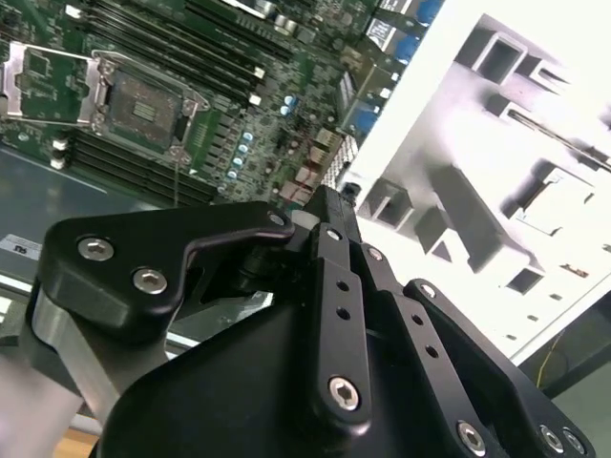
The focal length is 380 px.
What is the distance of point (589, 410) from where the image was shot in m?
1.721

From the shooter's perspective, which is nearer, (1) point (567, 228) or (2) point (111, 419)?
(2) point (111, 419)

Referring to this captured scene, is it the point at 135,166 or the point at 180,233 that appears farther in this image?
the point at 135,166

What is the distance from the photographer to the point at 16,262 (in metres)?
0.266

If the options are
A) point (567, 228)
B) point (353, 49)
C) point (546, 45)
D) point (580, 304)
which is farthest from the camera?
point (580, 304)

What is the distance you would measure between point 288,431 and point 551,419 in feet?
0.201

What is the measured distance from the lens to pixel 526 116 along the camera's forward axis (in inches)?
12.46

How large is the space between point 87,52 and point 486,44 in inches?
12.50

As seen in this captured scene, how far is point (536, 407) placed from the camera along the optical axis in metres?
0.083

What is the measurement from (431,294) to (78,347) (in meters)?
0.094

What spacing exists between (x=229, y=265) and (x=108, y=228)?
1.38 inches

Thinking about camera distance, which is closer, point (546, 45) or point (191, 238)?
point (191, 238)

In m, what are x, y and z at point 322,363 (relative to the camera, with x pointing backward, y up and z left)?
(-0.066, -0.024, -0.003)

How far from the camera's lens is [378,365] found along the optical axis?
8.2 cm

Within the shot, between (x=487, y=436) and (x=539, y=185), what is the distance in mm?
372

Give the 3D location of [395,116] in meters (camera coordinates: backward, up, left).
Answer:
(-0.180, 0.053, -0.044)

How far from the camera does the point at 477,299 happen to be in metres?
0.459

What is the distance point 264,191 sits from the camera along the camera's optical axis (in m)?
0.374

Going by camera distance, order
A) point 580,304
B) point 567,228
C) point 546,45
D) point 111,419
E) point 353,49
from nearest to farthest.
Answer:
point 111,419 < point 353,49 < point 546,45 < point 567,228 < point 580,304

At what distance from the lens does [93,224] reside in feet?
0.251

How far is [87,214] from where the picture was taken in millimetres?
338

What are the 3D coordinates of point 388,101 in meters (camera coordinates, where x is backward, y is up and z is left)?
(-0.176, 0.059, -0.039)

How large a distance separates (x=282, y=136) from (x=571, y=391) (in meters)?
2.158
